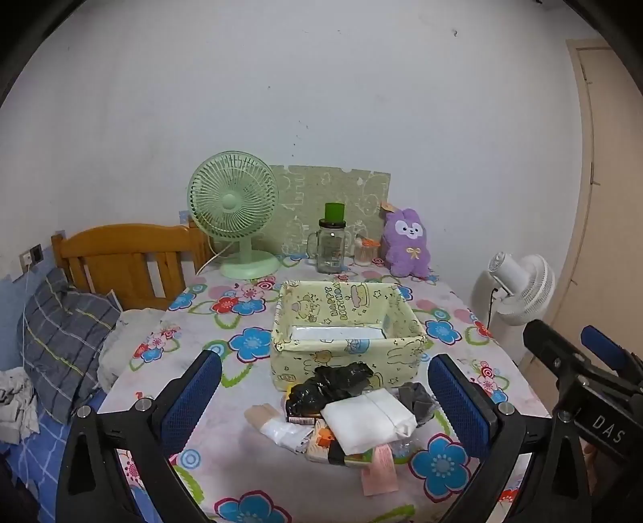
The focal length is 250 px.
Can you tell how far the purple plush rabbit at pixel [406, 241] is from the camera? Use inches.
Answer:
26.7 in
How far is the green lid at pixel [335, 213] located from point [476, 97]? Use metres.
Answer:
0.698 m
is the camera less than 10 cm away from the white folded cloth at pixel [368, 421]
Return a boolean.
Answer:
false
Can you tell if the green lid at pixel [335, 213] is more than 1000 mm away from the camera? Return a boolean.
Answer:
false
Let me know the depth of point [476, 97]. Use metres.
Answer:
0.566 m
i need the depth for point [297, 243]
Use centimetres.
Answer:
79.3 cm
